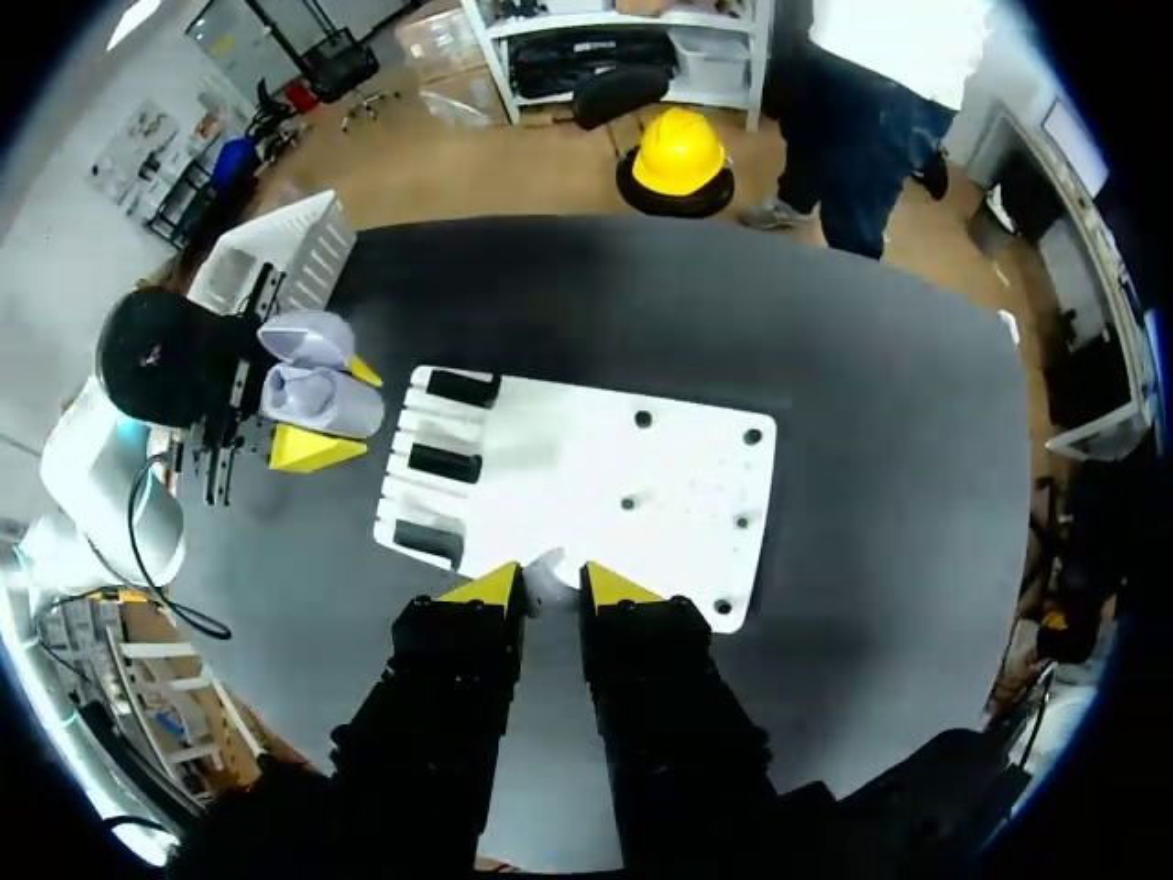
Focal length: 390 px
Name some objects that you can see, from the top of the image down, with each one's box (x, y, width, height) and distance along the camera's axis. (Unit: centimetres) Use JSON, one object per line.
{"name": "yellow hard hat", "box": [632, 108, 94, 88], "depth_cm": 71.4}
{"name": "white plastic basket", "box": [189, 191, 167, 123], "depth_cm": 32.7}
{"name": "white plastic board", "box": [374, 367, 401, 265], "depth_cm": 25.9}

